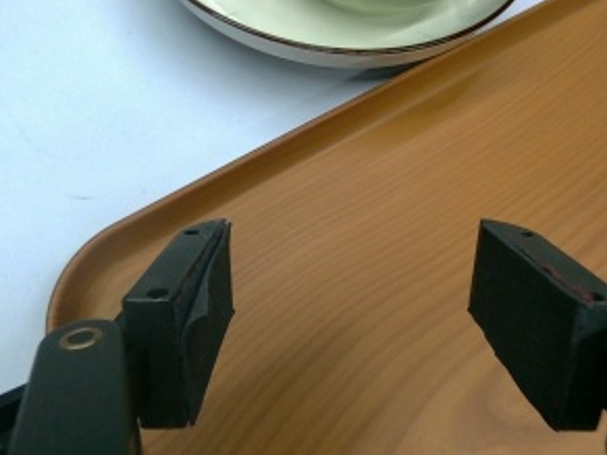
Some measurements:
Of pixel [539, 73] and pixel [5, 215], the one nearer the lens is pixel [5, 215].
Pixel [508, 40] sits 21.3 centimetres from the camera.
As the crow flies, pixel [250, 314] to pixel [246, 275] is 1.4 centimetres.
